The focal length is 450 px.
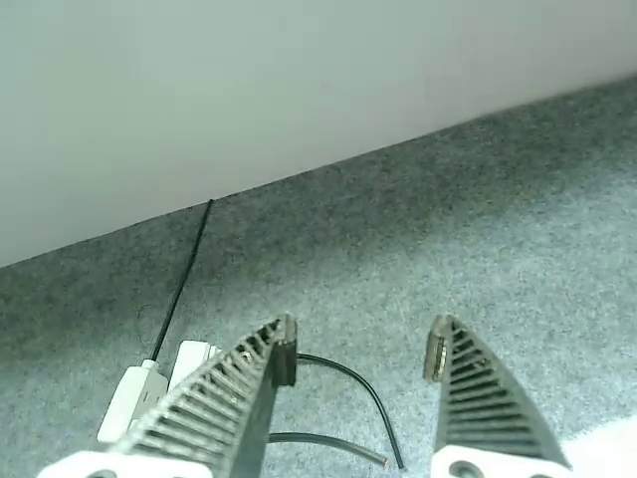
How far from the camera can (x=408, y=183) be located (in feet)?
1.258

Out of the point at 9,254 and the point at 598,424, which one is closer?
the point at 598,424

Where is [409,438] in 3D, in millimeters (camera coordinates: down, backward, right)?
(127, -288, 50)

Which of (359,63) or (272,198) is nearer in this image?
(359,63)

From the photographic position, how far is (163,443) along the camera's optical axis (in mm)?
80

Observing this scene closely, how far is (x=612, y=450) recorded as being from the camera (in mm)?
271

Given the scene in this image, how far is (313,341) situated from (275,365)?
22.0 centimetres

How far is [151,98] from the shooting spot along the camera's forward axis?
0.302 metres

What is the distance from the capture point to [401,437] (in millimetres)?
289

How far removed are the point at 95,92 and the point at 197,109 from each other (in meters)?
0.064

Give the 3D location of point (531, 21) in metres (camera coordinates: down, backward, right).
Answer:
(-0.165, -0.340, 0.152)

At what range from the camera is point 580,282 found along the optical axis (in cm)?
32.4

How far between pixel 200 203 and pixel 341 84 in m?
0.162

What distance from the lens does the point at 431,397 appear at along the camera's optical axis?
0.298 meters

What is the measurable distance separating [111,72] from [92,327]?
19.4 cm

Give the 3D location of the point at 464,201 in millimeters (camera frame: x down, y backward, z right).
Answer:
(-31, -368, 109)

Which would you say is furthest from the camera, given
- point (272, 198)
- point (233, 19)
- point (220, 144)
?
point (272, 198)

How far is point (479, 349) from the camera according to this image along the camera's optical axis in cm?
10.7

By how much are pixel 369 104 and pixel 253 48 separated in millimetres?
108

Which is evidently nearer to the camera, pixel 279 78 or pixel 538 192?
pixel 279 78

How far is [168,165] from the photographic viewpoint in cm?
35.4

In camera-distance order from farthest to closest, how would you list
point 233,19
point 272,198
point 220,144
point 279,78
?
point 272,198, point 220,144, point 279,78, point 233,19

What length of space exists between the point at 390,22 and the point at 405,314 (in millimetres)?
204
